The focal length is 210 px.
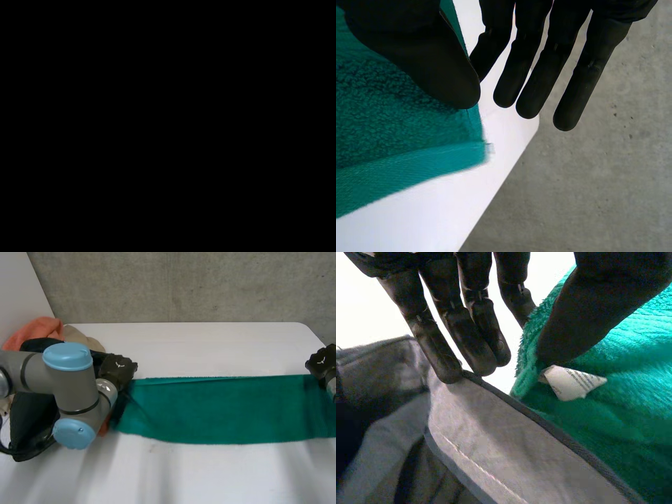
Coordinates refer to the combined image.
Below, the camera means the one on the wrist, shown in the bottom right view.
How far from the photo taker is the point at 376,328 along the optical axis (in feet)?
1.69

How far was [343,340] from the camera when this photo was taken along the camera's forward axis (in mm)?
488

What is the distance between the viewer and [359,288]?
0.48 metres

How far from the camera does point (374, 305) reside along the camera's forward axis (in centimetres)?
50.2

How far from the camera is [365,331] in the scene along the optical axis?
505 mm

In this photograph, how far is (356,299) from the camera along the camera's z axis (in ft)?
1.58

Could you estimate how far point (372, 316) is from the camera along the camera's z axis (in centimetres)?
50.5

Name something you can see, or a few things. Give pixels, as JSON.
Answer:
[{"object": "towel", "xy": [619, 426]}, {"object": "white label", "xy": [572, 382]}, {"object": "dark grey garment", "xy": [494, 451]}]
